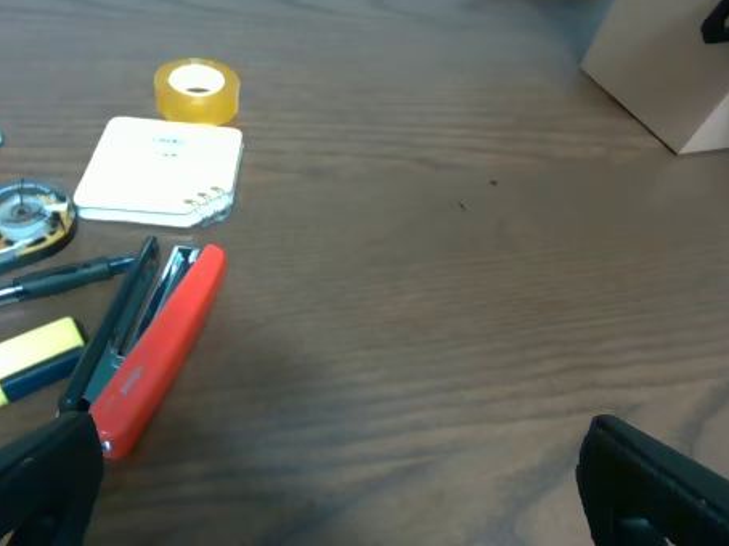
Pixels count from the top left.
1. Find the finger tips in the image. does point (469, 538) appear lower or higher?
lower
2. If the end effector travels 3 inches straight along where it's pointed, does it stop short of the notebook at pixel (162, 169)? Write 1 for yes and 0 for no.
1
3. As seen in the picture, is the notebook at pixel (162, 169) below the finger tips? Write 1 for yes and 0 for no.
0
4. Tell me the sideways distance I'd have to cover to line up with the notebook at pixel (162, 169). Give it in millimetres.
left 96 millimetres
